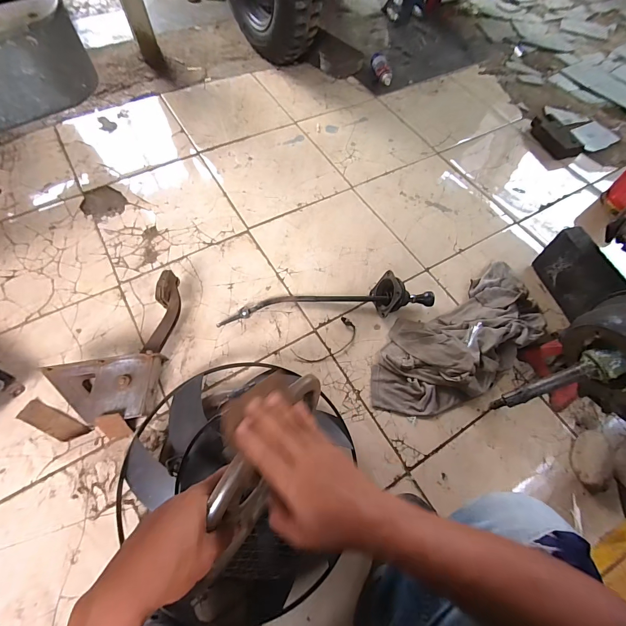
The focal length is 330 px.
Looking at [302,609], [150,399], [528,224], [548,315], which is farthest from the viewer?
[528,224]

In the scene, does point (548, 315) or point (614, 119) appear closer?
point (548, 315)

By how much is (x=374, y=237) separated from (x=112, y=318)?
78.5 centimetres

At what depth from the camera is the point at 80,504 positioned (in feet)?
2.19

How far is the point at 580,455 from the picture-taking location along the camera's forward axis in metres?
0.73

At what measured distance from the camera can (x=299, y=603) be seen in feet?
1.93

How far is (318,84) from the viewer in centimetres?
133.5

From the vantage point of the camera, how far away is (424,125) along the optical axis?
1.26 metres

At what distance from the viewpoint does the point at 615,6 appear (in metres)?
1.63

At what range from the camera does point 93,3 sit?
1.47 metres

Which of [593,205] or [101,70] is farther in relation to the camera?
[101,70]

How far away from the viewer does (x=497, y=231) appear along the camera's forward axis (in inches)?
42.28

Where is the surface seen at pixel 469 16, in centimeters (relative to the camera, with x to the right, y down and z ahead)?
(74.1, -140.7, 155.9)

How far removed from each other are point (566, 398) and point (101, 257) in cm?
128.9

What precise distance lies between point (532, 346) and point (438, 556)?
0.74 m

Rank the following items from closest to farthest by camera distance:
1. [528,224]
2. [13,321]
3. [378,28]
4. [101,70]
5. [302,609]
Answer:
[302,609] → [13,321] → [528,224] → [101,70] → [378,28]

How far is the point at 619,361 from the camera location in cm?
53.0

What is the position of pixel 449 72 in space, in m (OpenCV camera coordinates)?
(0.580, -1.022, 1.397)

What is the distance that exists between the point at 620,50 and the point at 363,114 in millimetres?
1284

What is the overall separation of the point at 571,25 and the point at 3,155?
2460 mm

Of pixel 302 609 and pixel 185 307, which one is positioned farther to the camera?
pixel 185 307

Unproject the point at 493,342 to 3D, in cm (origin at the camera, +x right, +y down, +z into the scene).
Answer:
(45.5, 7.4, 82.7)

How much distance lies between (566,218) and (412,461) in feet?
3.25
